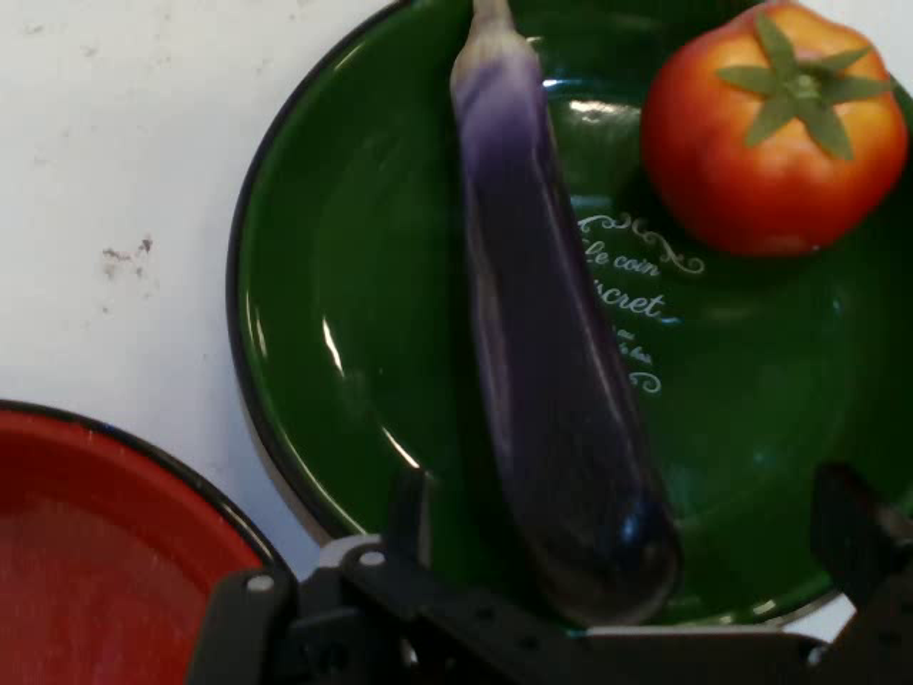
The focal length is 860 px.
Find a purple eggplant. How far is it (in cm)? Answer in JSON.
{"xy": [581, 485], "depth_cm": 21.5}
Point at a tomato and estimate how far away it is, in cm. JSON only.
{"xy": [775, 129], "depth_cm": 23.8}
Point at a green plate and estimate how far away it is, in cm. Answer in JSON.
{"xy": [772, 371], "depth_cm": 27.7}
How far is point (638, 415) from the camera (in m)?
0.226
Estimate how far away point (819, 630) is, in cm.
25.1
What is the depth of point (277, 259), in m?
0.279
